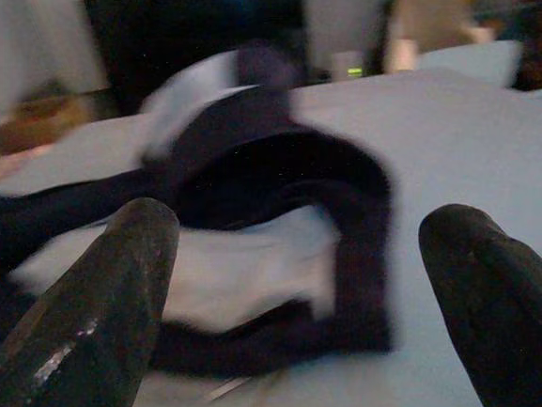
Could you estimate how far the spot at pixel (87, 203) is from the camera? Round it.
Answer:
33 cm
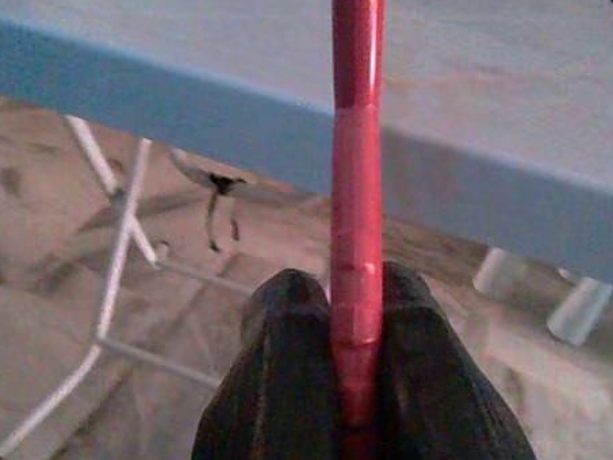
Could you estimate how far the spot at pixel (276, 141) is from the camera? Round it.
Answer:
21 cm
